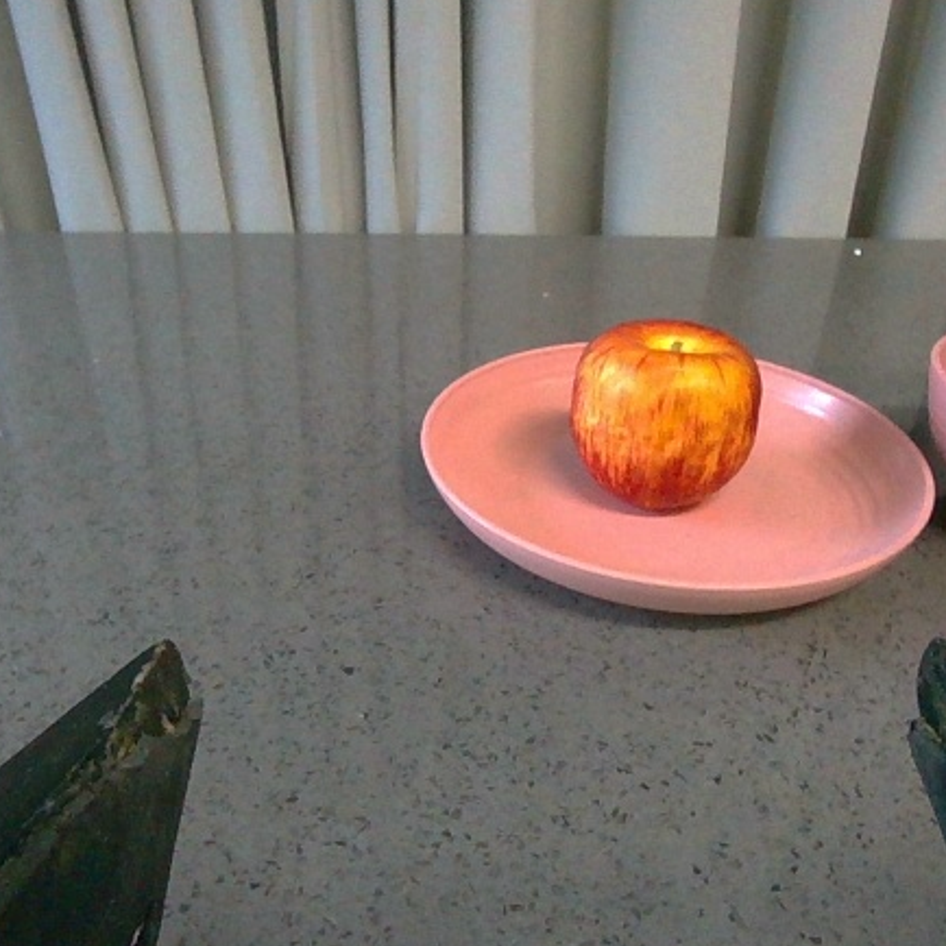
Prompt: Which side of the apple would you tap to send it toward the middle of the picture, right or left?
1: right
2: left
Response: 1

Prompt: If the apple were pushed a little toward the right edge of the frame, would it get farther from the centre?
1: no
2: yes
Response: 2

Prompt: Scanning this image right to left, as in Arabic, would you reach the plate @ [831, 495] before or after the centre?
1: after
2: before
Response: 2

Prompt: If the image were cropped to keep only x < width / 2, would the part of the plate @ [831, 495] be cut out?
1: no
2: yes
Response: 2

